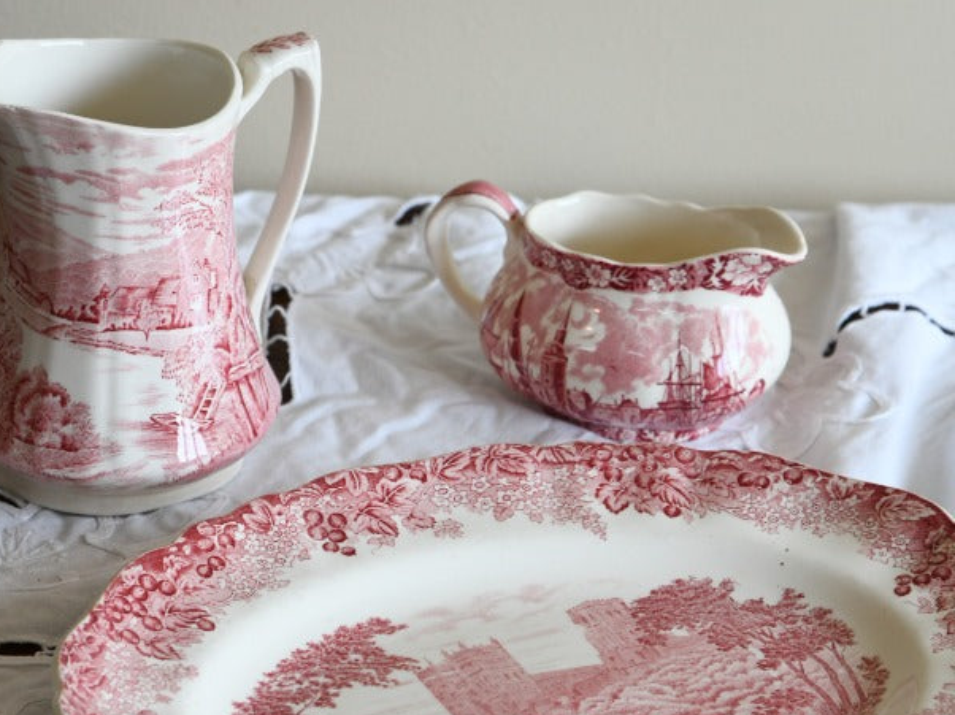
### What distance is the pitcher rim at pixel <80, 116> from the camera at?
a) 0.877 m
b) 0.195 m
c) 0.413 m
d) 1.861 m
a

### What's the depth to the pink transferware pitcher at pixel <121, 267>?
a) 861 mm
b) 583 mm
a

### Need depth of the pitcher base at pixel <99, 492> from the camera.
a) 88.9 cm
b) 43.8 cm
a

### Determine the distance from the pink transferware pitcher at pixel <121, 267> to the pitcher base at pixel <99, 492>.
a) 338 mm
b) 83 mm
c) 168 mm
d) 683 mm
b

